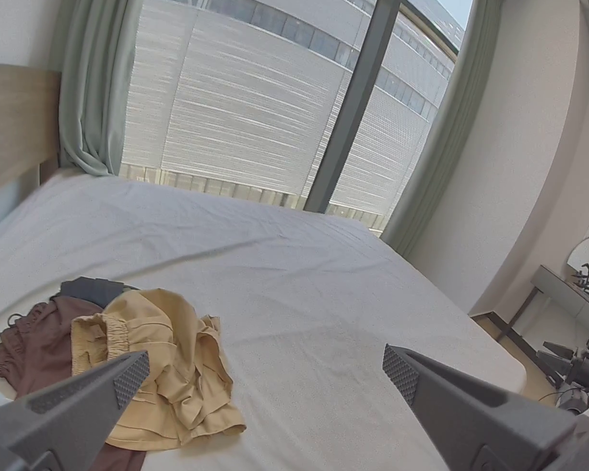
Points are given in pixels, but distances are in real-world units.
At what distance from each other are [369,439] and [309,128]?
5.260ft

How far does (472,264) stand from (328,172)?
138.4 centimetres

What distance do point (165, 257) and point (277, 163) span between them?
1.095 meters

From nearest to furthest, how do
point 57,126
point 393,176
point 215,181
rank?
point 57,126 → point 215,181 → point 393,176

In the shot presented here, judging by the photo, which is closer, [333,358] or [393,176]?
[333,358]

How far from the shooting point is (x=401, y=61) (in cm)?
153.1

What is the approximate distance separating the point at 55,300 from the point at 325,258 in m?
0.978

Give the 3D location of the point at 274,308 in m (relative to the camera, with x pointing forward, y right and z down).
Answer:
(0.693, -0.054, 0.207)

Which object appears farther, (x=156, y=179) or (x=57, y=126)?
(x=156, y=179)

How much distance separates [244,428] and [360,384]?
0.317 m

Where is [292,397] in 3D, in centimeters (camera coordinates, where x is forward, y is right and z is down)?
(46.7, 0.4, 33.8)

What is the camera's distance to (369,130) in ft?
5.483

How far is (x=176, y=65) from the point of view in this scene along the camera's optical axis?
3.404ft

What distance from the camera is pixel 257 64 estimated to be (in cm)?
122.5

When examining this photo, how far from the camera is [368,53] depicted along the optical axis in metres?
1.404

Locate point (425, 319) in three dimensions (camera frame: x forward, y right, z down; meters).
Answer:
(0.941, 0.537, 0.339)

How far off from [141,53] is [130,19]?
0.223 m

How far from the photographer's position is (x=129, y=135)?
3.598 feet

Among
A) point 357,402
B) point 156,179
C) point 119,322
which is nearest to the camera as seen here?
point 119,322

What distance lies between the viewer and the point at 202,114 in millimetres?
1235

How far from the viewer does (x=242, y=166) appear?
1.495 metres

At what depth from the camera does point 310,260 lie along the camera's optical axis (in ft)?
3.421

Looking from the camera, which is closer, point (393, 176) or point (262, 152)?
point (262, 152)
